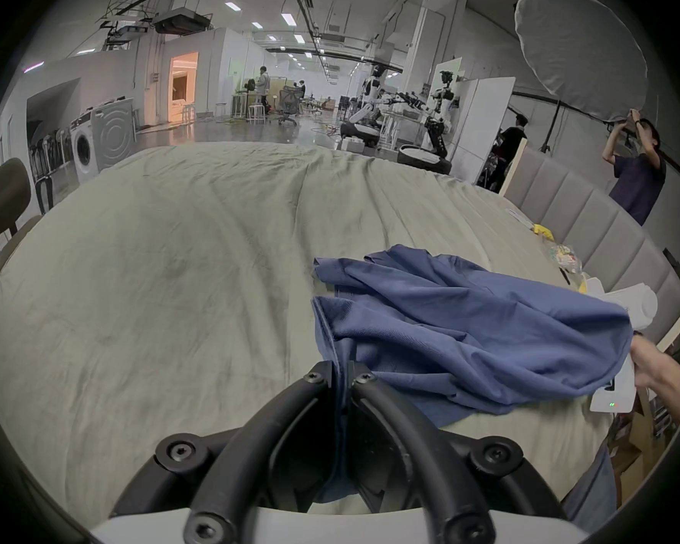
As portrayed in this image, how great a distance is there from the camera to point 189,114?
389.6cm

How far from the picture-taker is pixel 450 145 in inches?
115.13

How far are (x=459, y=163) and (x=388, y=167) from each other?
9.169 feet

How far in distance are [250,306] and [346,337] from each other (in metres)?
0.111

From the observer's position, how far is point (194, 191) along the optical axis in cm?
38.2

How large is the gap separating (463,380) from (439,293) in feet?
0.329

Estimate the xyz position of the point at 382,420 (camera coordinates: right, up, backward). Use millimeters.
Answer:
(15, -52, -65)

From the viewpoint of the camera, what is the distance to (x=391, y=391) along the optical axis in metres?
0.078

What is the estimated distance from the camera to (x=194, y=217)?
31.6 centimetres

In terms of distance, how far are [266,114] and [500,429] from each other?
6.071 m

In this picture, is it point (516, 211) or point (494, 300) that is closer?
point (494, 300)

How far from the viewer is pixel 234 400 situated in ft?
0.489

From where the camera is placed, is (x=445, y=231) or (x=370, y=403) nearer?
(x=370, y=403)

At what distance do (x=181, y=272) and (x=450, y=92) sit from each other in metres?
2.989

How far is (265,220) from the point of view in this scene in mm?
341

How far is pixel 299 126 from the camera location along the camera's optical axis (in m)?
4.248

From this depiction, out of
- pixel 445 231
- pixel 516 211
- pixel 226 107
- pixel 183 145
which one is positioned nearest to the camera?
pixel 445 231

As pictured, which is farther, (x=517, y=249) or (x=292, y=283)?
(x=517, y=249)

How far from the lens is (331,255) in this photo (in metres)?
0.307

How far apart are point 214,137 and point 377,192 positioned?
13.398 ft

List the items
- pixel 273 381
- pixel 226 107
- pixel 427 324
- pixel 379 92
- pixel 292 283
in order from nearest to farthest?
1. pixel 273 381
2. pixel 427 324
3. pixel 292 283
4. pixel 379 92
5. pixel 226 107

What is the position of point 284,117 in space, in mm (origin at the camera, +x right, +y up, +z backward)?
(-1296, 3567, -4138)

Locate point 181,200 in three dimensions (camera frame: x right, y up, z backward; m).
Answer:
(-0.320, 0.142, -0.349)
